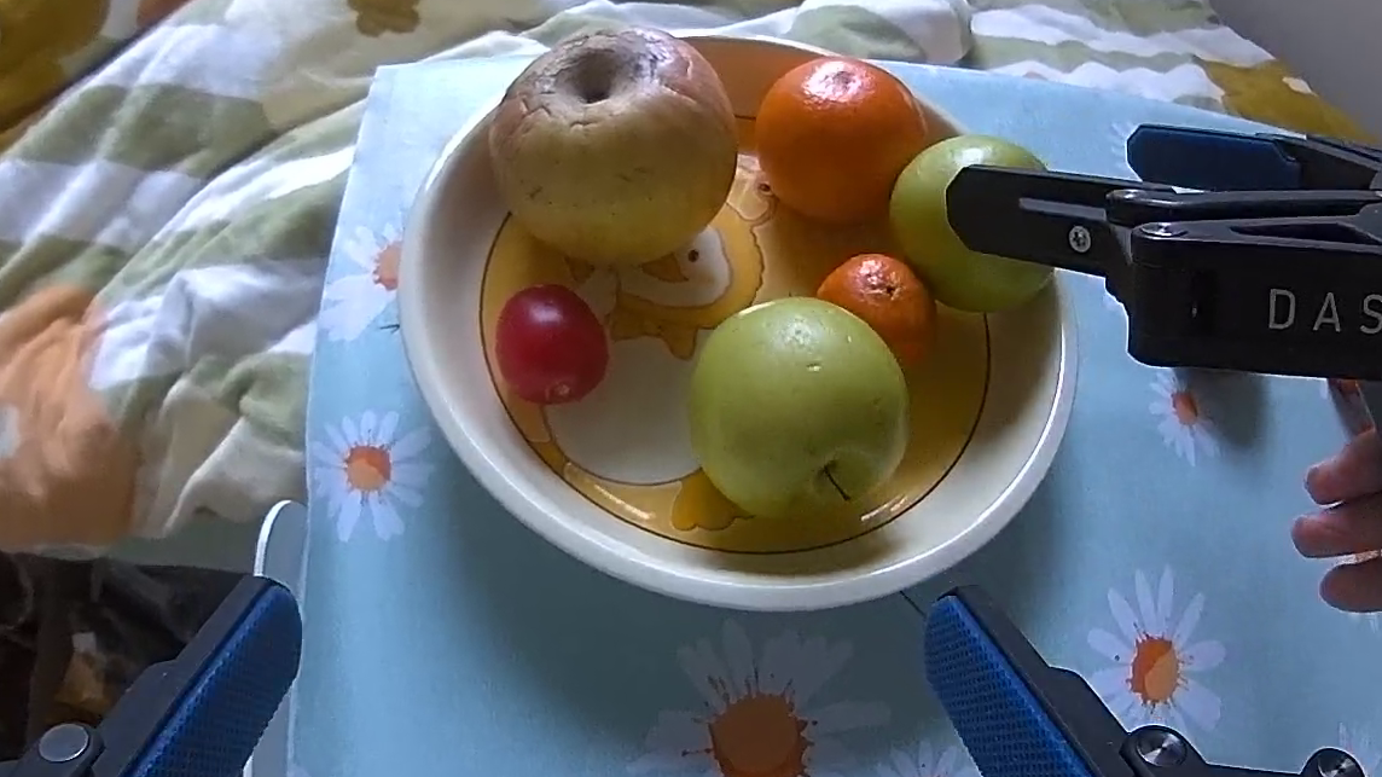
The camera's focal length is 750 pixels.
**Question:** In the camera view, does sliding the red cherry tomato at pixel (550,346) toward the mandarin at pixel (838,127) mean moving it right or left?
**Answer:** Right

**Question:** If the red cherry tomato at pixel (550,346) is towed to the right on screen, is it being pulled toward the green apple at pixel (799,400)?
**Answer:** Yes

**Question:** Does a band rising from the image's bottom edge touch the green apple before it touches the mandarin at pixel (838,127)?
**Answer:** Yes

